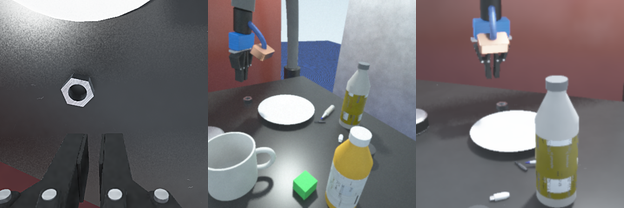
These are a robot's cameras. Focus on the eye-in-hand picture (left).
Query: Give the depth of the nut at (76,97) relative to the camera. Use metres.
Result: It's 0.190 m away.
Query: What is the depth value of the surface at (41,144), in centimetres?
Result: Close to 22.5 cm.
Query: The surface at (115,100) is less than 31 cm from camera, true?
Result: yes
